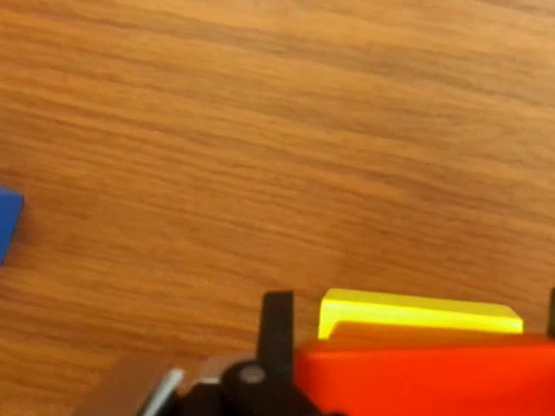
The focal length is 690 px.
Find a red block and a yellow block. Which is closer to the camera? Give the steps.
Red block: at (464, 409), depth ≈ 14.7 cm
Yellow block: at (412, 310), depth ≈ 20.7 cm
Depths: 14.7 < 20.7
Closer to the camera: red block
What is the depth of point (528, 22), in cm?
22.5
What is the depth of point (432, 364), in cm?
14.8
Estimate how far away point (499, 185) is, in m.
0.230
